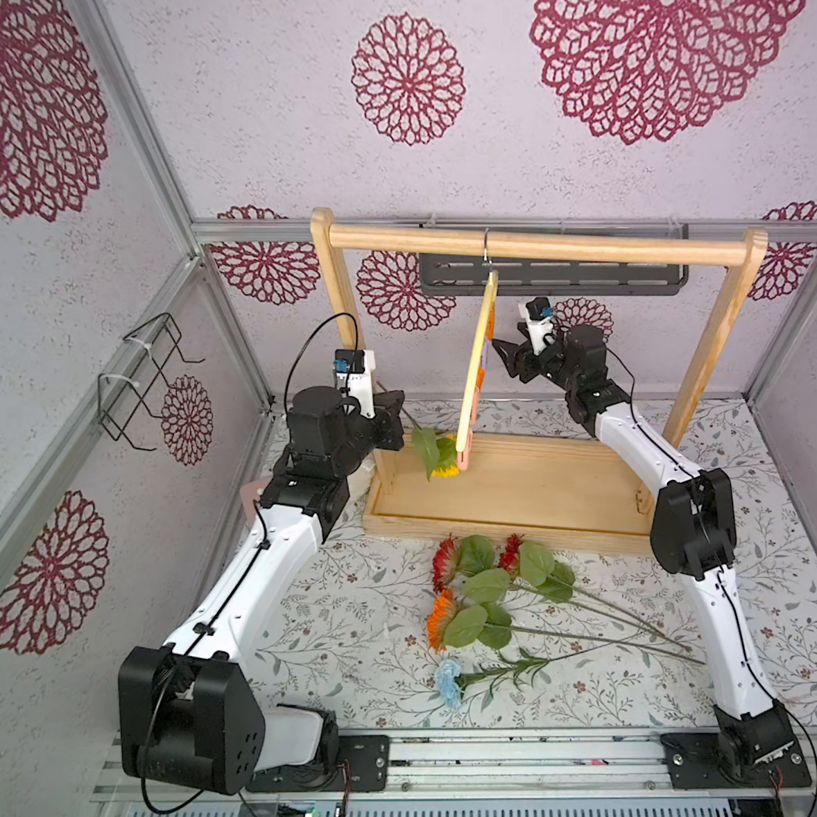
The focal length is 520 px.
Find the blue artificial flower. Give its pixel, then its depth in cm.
(449, 680), 78.7 cm
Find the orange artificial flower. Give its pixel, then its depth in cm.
(451, 623), 81.9 cm
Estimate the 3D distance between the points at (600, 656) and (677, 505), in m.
0.357
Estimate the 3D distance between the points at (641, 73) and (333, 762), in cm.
108.1
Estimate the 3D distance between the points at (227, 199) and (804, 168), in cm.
100.5
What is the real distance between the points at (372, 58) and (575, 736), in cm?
106.1
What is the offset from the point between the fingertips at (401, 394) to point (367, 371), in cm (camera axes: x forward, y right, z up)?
-10.6, -2.8, 2.1
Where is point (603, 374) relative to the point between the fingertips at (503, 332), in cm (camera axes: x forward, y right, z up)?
-13.6, 15.4, -9.8
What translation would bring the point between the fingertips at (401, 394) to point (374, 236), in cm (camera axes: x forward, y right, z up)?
-16.2, -0.8, 17.9
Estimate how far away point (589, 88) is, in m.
0.789
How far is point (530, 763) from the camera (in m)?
0.771
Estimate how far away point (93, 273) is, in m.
0.737
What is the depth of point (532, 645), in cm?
87.0
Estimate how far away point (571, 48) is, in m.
0.753
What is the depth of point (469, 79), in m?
0.783
